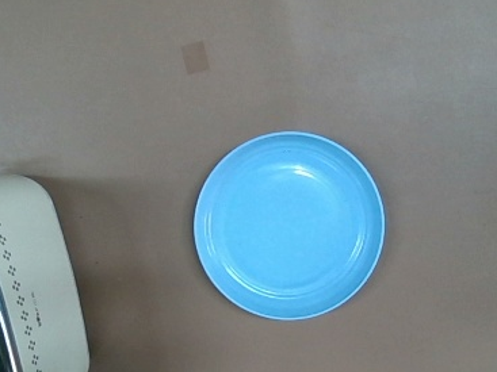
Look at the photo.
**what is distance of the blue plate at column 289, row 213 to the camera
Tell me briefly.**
Looks like 0.564 metres.

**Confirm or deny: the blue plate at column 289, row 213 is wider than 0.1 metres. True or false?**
True

